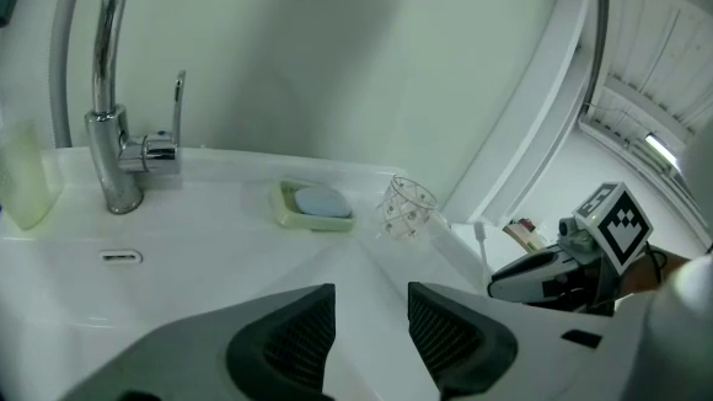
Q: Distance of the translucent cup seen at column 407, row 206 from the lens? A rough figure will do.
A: Roughly 29 cm.
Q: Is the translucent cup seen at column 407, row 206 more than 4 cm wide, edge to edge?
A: Yes.
